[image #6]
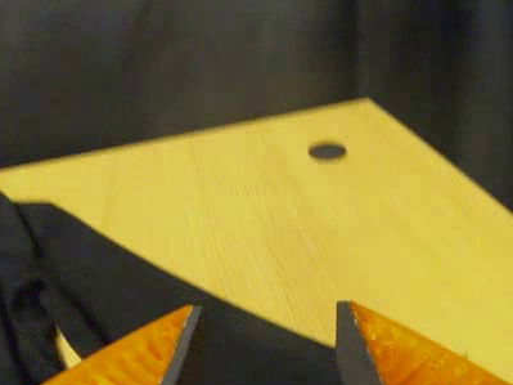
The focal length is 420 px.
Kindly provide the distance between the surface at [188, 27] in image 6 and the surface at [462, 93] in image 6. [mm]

597 mm.

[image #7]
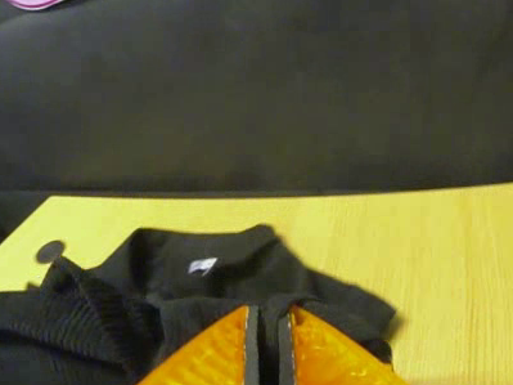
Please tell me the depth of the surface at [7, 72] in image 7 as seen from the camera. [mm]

595 mm.

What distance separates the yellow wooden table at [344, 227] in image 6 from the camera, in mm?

411 mm.

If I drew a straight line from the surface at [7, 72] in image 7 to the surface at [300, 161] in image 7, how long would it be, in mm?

509 mm.

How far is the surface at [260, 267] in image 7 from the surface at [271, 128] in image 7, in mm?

214 mm.

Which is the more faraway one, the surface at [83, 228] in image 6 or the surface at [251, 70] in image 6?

The surface at [251, 70] in image 6.

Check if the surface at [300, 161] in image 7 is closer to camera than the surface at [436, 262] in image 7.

No.

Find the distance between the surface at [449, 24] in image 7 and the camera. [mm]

380 mm.

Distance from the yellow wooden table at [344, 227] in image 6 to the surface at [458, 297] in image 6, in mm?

141 mm.

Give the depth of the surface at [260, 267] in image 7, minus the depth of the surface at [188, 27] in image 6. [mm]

-195 mm.

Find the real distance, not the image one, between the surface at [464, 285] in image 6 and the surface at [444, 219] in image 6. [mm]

98 mm.

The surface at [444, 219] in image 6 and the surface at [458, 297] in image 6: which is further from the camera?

The surface at [444, 219] in image 6.

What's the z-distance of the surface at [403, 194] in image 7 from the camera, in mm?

498 mm.

